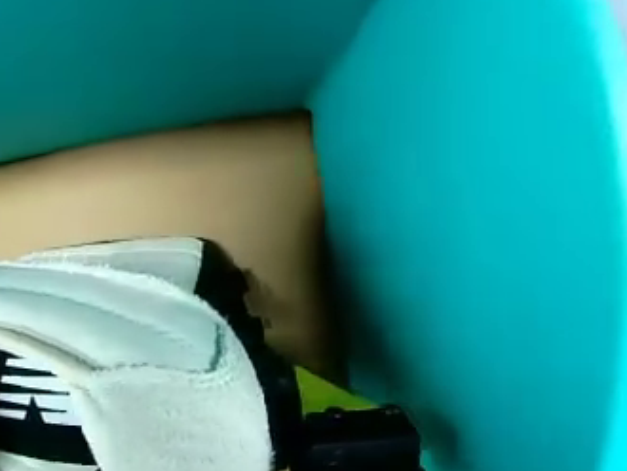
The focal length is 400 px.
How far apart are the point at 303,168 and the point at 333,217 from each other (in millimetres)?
26

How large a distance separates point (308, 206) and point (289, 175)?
0.014m

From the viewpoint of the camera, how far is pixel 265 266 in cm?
15.8

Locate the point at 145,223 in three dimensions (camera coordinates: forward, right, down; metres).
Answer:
(0.149, -0.066, -0.005)

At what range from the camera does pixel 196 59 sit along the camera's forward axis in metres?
0.092

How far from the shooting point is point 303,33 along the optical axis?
88mm

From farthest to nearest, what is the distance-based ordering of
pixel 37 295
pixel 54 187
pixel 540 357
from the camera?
pixel 54 187, pixel 37 295, pixel 540 357

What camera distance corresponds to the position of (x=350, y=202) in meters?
0.127

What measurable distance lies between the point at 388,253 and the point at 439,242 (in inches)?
1.12

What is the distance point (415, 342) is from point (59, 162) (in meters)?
0.150

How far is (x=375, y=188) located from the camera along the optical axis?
10.4cm

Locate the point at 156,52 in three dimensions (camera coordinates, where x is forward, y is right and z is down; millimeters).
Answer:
(82, -36, -43)

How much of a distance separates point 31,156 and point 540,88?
0.573 ft

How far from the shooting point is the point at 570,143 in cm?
3.8

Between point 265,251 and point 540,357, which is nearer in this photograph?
point 540,357

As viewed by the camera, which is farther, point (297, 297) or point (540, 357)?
point (297, 297)

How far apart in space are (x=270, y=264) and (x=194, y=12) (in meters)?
0.106

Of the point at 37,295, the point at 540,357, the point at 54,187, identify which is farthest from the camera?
the point at 54,187

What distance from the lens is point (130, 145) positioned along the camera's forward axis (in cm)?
14.8

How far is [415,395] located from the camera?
0.096 metres

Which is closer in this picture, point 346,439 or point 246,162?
point 346,439

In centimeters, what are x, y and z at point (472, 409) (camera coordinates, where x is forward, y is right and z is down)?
(6.9, 3.1, 3.3)

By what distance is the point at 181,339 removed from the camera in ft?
0.246
